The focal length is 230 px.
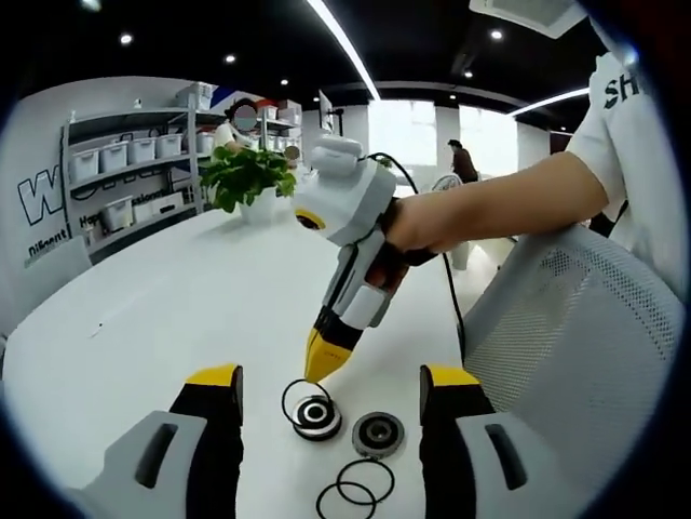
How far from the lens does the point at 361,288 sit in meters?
0.15

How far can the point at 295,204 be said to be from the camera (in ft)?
0.57

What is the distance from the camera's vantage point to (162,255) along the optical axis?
0.55 meters

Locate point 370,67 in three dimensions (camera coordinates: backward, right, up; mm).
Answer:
(-3316, 617, 3949)

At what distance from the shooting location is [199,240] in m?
0.66

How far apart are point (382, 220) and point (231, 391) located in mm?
151

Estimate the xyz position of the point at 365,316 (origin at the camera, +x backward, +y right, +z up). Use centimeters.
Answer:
(-15.5, 1.7, -3.6)

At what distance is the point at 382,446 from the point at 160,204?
2.66 meters

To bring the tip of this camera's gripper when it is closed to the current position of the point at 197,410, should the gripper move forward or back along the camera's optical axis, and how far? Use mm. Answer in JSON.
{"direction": "back", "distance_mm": 56}

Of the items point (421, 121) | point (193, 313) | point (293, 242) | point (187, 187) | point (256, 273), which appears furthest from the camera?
point (421, 121)

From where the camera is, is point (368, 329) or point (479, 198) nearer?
point (479, 198)

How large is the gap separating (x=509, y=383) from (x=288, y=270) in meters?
0.40

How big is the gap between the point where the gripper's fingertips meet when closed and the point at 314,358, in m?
0.05

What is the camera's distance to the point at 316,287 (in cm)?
38.2

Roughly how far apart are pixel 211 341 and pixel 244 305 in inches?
3.46

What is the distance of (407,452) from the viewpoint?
13.4 centimetres

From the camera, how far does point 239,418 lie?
0.261ft

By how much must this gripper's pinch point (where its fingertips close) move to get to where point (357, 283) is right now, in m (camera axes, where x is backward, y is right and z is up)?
(-0.044, 0.009, 0.044)

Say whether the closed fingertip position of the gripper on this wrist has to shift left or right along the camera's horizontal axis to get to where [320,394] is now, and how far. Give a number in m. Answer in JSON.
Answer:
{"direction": "left", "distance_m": 0.023}

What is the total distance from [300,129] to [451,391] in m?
5.38

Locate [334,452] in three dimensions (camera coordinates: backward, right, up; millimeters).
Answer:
(-140, -5, -154)

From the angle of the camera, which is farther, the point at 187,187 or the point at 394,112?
the point at 394,112

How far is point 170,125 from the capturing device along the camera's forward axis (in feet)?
6.00

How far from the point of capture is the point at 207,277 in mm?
423

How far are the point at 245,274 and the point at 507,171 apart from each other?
637.1 centimetres

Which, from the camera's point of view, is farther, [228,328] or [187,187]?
[187,187]

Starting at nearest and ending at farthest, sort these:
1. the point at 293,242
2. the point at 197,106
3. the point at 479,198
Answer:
the point at 479,198 < the point at 293,242 < the point at 197,106
